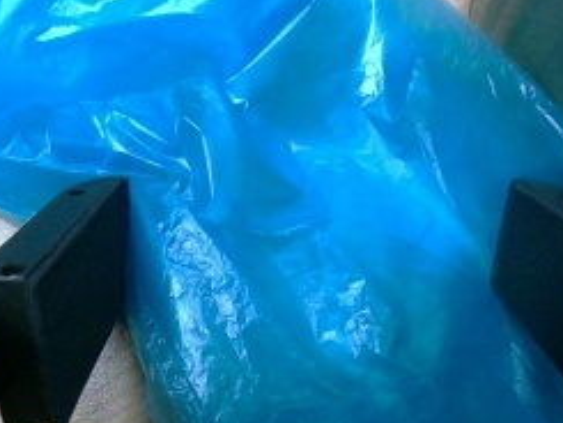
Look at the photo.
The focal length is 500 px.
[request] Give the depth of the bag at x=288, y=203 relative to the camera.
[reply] 91 millimetres
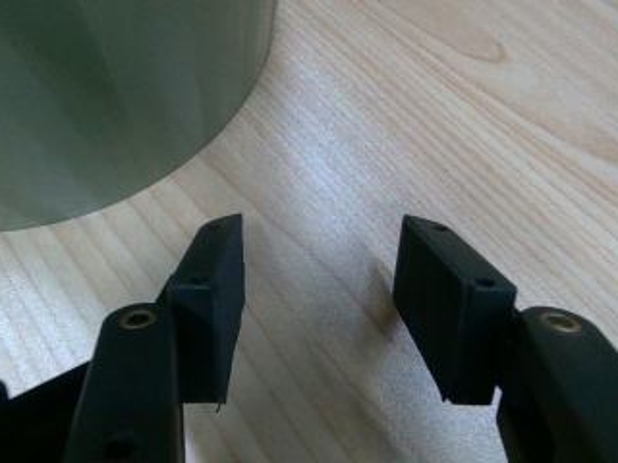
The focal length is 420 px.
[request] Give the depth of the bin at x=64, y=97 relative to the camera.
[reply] 73 millimetres
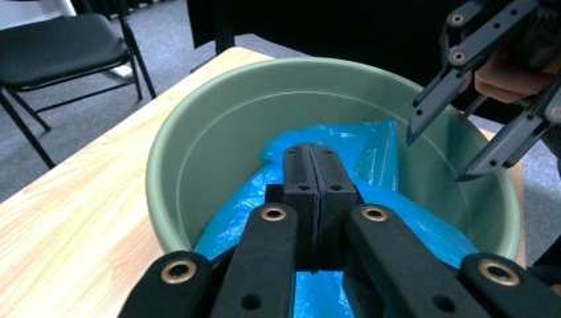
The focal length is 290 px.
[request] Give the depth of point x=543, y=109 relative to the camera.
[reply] 142 millimetres
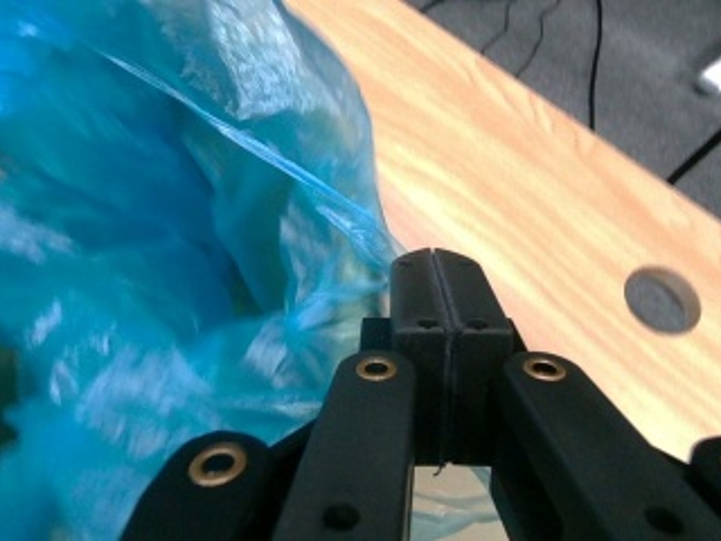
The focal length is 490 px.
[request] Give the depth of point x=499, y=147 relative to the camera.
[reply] 373 millimetres
